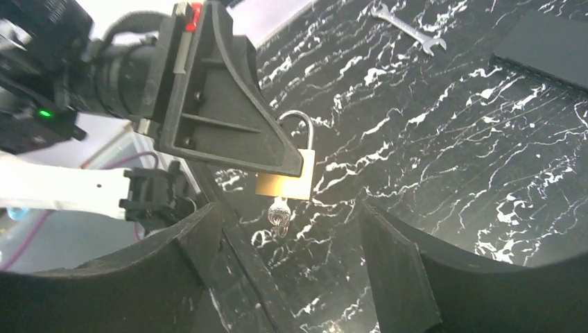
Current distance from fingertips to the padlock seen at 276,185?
1.4 in.
